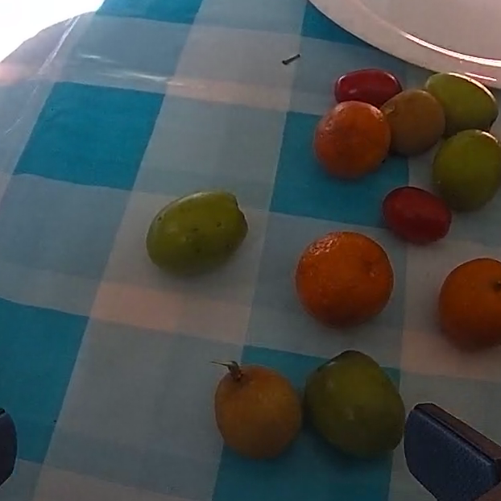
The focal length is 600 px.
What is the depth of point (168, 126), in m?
0.266
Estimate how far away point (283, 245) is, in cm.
23.2
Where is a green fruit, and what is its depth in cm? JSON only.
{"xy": [353, 402], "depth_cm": 17.6}
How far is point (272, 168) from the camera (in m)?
0.251
